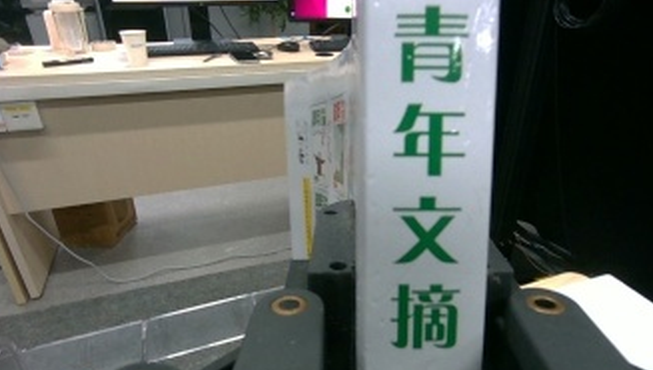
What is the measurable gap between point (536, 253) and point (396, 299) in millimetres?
1679

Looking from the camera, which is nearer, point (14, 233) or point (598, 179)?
point (598, 179)

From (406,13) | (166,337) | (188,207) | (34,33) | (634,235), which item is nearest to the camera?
(406,13)

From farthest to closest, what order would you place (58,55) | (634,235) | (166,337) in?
(58,55) > (634,235) > (166,337)

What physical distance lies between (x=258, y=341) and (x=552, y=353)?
4.3 cm

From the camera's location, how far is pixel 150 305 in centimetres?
149.3

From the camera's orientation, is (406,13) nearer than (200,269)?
Yes

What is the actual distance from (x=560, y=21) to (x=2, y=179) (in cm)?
168.2

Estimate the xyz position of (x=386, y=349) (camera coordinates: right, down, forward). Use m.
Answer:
(0.010, 0.027, 0.069)

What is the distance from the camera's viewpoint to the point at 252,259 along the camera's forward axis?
1749mm

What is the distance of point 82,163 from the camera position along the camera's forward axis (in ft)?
4.575

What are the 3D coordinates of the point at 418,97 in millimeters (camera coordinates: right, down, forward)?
(13, -13, 63)

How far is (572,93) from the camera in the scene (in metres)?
1.267

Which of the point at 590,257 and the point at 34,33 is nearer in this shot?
the point at 590,257

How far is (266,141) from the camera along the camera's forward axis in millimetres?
1564

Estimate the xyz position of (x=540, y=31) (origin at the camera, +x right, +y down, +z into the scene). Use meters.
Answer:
(0.621, -0.446, 1.233)

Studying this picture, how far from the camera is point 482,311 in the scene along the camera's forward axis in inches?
2.64

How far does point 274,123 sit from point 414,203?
150.5cm

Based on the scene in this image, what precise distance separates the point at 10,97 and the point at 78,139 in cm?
19.1

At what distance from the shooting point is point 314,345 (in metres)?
0.064

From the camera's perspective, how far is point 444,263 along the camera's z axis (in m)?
0.066

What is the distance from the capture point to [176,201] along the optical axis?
219.2cm

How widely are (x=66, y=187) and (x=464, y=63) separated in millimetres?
1591
